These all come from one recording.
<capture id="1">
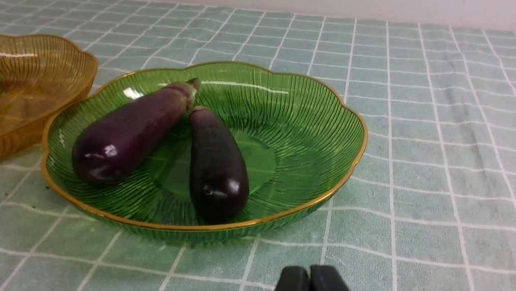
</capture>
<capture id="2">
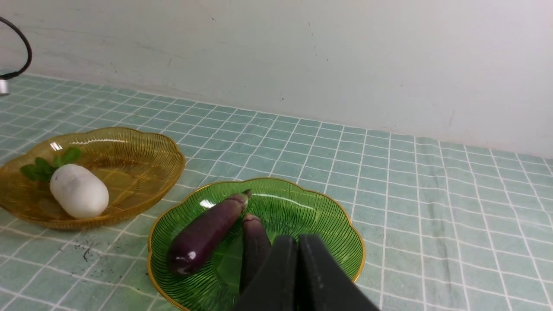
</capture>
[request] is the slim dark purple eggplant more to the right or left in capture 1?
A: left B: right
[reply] A
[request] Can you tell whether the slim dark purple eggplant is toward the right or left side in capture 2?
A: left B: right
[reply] A
